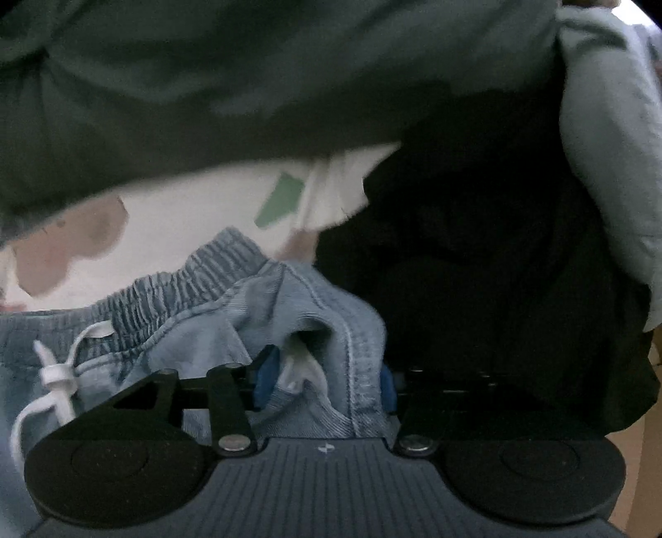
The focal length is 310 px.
Give me the range from the camera to the surface at x=94, y=179. Give it in m.
Answer: 0.271
Work out how far the surface at x=217, y=205 is from the camera's viewpoint. Give it in m.
Answer: 0.256
Give the depth of the surface at x=304, y=124 relative to the camera. Give it in m.
Answer: 0.237
